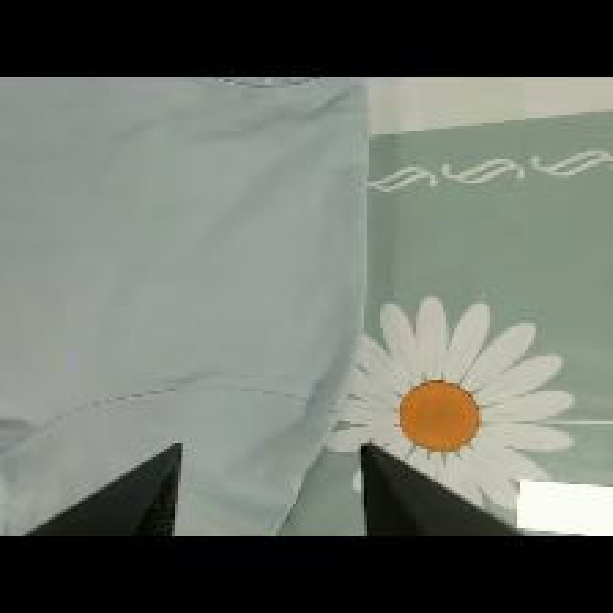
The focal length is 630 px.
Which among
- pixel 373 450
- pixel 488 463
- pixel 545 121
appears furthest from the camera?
pixel 488 463

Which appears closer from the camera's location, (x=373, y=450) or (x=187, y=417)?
(x=373, y=450)

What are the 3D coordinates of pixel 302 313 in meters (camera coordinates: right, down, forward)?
(0.018, -0.014, 0.310)

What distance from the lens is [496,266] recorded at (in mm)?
278

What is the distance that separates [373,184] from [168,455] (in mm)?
161

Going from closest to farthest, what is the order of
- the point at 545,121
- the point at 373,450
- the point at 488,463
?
the point at 373,450, the point at 545,121, the point at 488,463

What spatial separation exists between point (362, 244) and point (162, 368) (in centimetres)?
12.8

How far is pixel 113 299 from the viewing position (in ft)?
1.09

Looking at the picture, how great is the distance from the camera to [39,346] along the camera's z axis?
14.01 inches

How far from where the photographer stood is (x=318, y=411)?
0.33 m

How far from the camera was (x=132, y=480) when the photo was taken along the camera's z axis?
0.16 m

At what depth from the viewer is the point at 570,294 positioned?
10.79 inches

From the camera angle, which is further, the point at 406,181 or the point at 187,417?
the point at 187,417

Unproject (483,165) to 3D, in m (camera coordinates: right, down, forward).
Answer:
(0.091, -0.074, 0.265)

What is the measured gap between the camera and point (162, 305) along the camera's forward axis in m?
0.33

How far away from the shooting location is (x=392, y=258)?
288 mm

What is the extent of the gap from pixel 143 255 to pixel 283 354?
0.09m

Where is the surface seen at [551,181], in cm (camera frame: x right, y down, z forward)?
(11.8, -6.6, 26.0)

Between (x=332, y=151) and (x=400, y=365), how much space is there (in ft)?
0.35

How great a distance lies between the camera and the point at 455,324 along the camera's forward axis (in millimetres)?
292

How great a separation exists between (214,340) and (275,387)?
0.04 metres

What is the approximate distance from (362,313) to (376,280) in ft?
0.06
